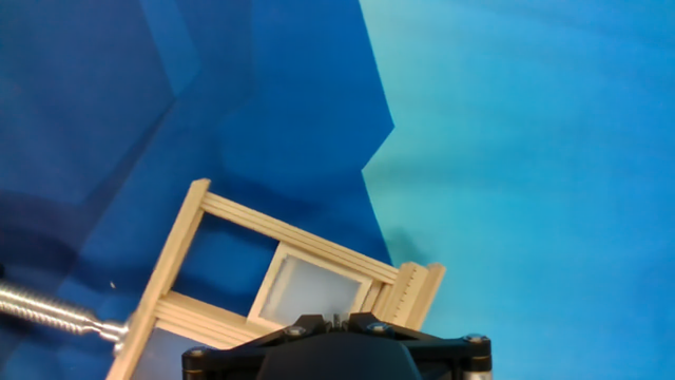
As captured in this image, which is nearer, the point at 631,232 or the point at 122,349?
the point at 122,349

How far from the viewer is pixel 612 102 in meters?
0.29

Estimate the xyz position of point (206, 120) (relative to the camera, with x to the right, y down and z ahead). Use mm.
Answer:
(-75, -42, 264)

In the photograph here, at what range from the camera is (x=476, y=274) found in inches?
11.64

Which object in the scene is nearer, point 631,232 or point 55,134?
point 55,134

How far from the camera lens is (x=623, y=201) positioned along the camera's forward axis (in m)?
0.30

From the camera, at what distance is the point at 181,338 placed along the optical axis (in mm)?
267

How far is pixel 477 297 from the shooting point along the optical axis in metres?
0.30

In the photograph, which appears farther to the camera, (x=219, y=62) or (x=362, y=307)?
(x=362, y=307)

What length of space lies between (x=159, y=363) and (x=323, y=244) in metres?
0.11

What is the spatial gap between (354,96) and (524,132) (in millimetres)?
106

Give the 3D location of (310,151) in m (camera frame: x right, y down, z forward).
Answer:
(-0.018, -0.026, 0.274)

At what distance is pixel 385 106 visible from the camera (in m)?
0.28

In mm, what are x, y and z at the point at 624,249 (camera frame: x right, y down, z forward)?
(182, 34, 307)

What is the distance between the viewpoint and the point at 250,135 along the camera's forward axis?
0.27 meters

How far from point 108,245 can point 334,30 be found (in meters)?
0.17

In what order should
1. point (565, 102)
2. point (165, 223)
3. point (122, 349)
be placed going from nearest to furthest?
1. point (122, 349)
2. point (165, 223)
3. point (565, 102)

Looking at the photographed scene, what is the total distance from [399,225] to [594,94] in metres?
0.14

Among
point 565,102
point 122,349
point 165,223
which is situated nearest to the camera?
point 122,349

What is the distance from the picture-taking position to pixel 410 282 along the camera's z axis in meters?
0.27

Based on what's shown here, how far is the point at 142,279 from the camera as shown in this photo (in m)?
0.27

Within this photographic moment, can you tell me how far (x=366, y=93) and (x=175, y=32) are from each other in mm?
109

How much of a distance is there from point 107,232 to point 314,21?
16.4 centimetres
